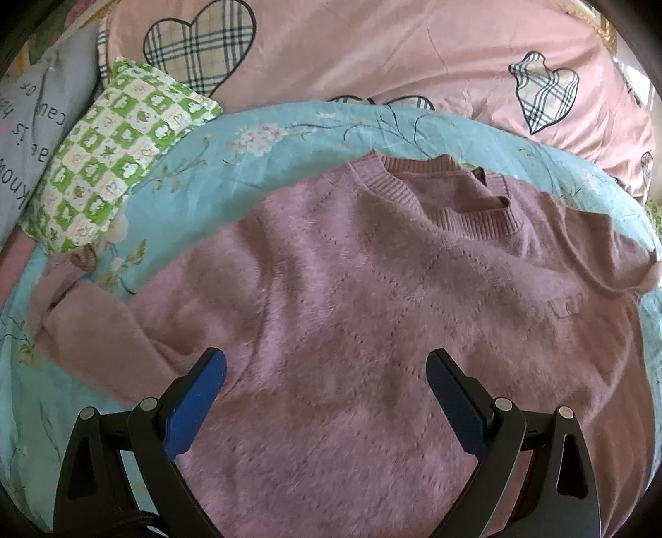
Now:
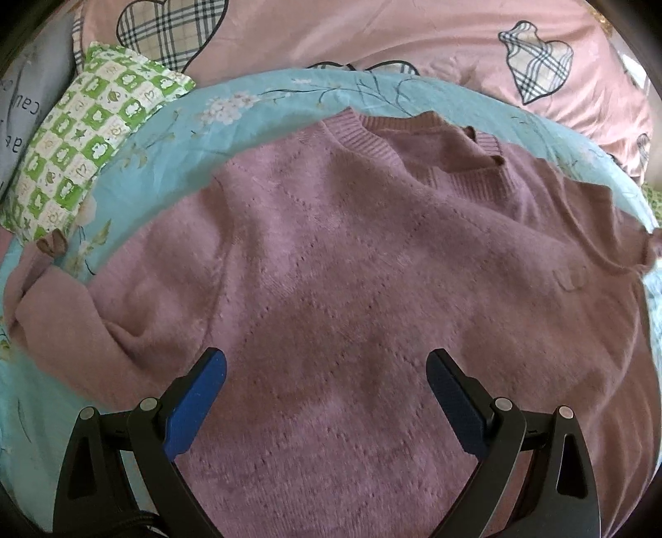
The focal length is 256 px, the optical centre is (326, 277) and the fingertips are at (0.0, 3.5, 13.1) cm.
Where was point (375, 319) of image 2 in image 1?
[395, 344]
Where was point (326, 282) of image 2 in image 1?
[355, 312]
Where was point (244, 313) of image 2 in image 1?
[285, 337]
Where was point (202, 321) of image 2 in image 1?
[248, 344]
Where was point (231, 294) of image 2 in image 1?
[274, 321]
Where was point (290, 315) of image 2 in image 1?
[325, 340]
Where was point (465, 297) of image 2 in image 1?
[470, 325]
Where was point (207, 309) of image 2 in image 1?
[253, 333]
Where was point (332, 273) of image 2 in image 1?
[360, 305]
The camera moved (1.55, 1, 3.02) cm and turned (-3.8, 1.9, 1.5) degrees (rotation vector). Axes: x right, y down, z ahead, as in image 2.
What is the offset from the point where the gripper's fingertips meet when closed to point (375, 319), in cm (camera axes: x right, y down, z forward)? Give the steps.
In image 1: (395, 344)
Lens distortion: too large to triangulate
Depth ≈ 14.3 cm
Right of the camera = (x - centre x) × depth / focal length = (375 - 326) × 14.3 / 256 = 2.7 cm
Down from the camera = (y - centre y) × depth / focal length = (319 - 277) × 14.3 / 256 = 2.3 cm
Offset = (right, down, depth) - fingertips = (2.7, 2.3, 14.3) - (0.0, 3.5, 13.1) = (2.7, -1.2, 1.2) cm
Would the fingertips close on that exact spot? maybe
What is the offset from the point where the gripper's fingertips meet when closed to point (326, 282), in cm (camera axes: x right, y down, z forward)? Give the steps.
In image 1: (355, 312)
Lens distortion: small
Without the rotation = (355, 312) rotated by (3.8, -1.9, -1.5) degrees = (347, 294)
Disparity in x = 347 - 326 = 21 px
Pixels from centre = 347 - 326 = 21 px
Depth = (focal length × move right - pixels from centre × move ahead) / disparity = (256 × 1.55 - 21 × 3.02) / 21 = (396.8 - 63.42) / 21 = 333.38 / 21 = 15.9 cm
Right of the camera = (x - centre x) × depth / focal length = (326 - 326) × 15.9 / 256 = 0.0 cm
Down from the camera = (y - centre y) × depth / focal length = (282 - 277) × 15.9 / 256 = 0.3 cm
Offset = (right, down, depth) - fingertips = (0.0, 0.3, 15.9) - (0.0, 3.5, 13.1) = (0.0, -3.2, 2.8) cm
Would the fingertips close on that exact spot? no
